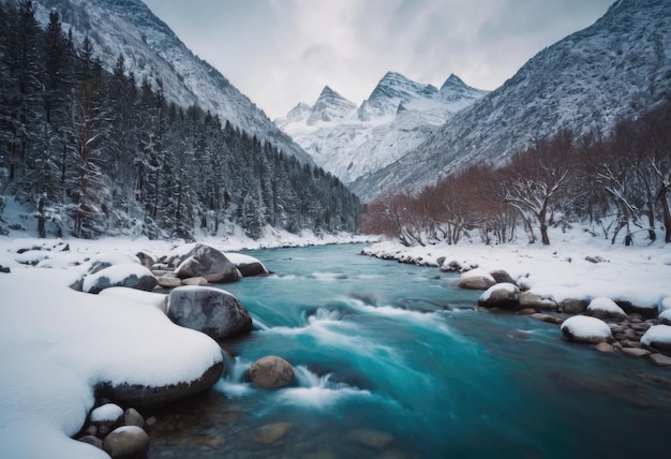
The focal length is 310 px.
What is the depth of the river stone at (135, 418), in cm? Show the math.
Endpoints: (123, 420), (145, 420)
True size ≈ 29.1 cm
Size in pixels = 145 - 123 = 22 px
Distance from the camera = focal length × true size / size in pixels = 310 × 29.1 / 22 = 410.0 cm
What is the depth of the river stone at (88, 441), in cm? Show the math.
Endpoints: (78, 438), (102, 447)
True size ≈ 29.5 cm
Size in pixels = √((102 - 78)² + (447 - 438)²) = 26 px
Distance from the camera = focal length × true size / size in pixels = 310 × 29.5 / 26 = 351.7 cm
